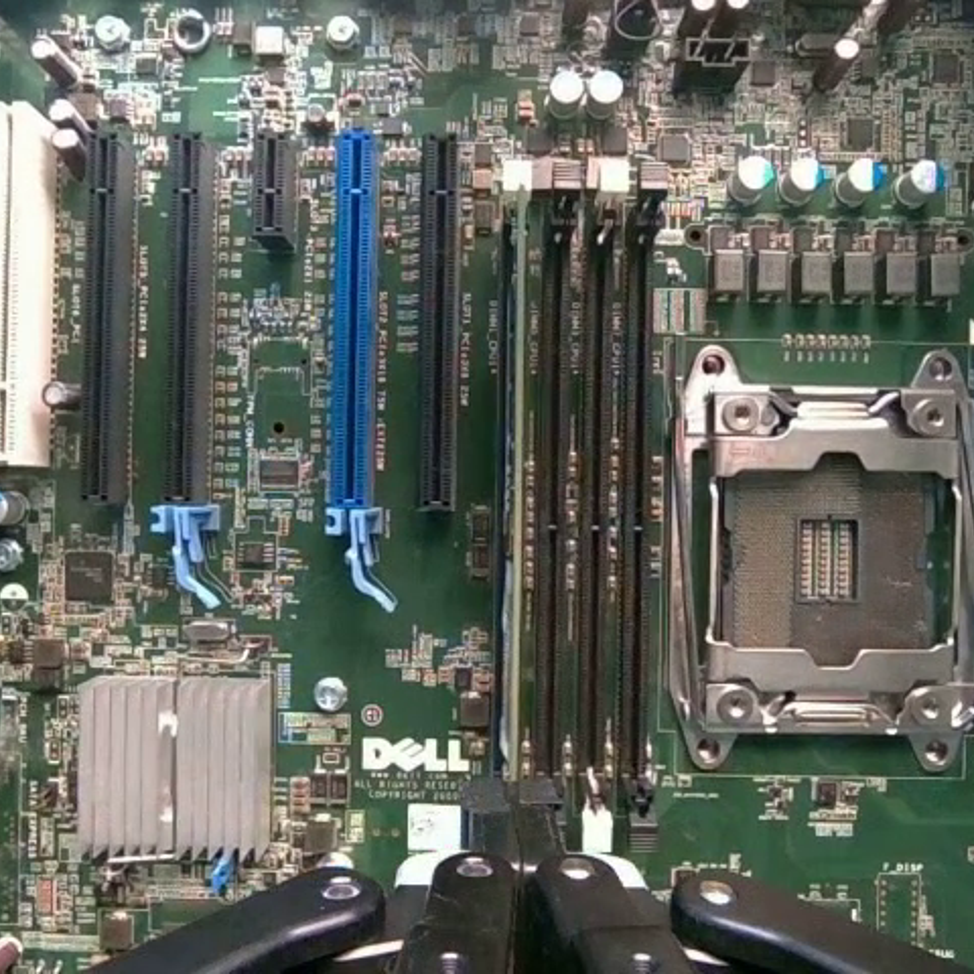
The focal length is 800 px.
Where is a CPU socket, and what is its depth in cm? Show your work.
Location: (835, 589)
Endpoints: (834, 732), (837, 387)
Size in the image = √((837 - 834)² + (732 - 387)²) = 345 px
Real size ≈ 8.3 cm
Distance from the camera = focal length × real size / size in the image = 800 × 8.3 / 345 = 19.2 cm
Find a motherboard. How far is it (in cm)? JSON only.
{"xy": [583, 404], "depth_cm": 19.7}
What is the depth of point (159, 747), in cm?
19.1
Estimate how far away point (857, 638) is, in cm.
19.4
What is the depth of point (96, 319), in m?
0.19
